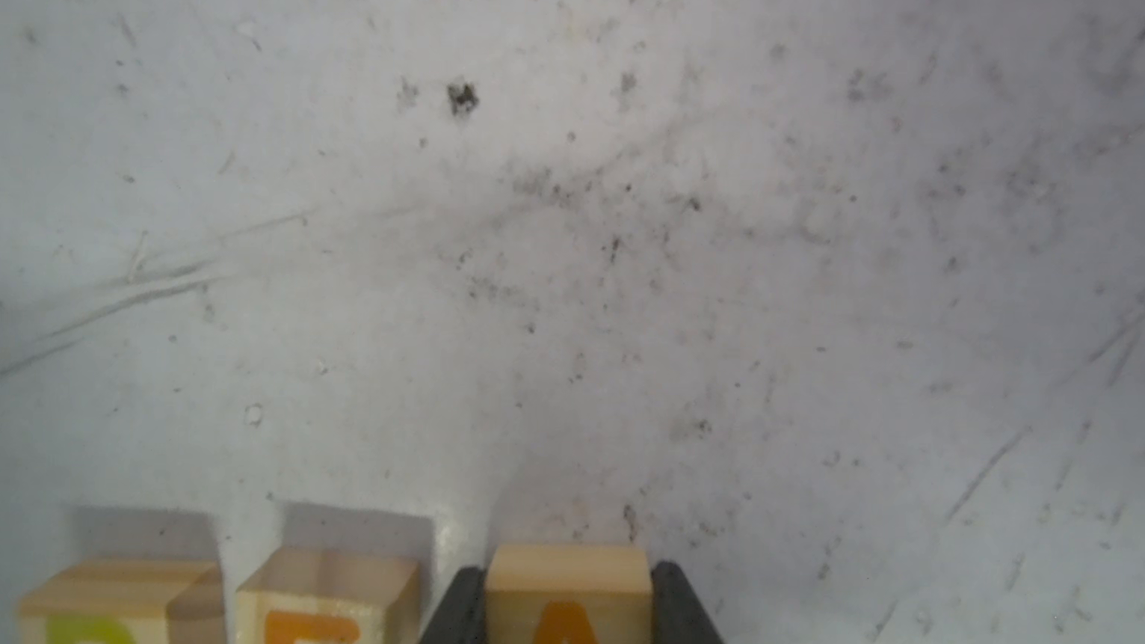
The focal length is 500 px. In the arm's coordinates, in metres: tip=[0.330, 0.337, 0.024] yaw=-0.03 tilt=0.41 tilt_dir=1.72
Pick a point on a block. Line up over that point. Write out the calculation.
Block: at (569, 595)
Spot straight below the gripper: (566, 594)
Error right in the image: about 0.001 m
Error up in the image: about 0.005 m
Image right, in the arm's axes = (cos(yaw), sin(yaw)) = (cos(-0.03), sin(-0.03)) = (1.000, -0.030)
Image up, in the arm's axes = (-sin(yaw), cos(yaw)) = (0.030, 1.000)
Move = error right * image right + error up * image up = 0.001 * (1.000, -0.030) + 0.005 * (0.030, 1.000) = (0.001, 0.005) m
Target = tip + move = (0.330, 0.337) + (0.001, 0.005) = (0.331, 0.342) m
Length of the move = sqrt(0.001^2 + 0.005^2) = 0.005 m
Lined up before the move (within 0.02 m)? 0.005 < 0.02, so yes
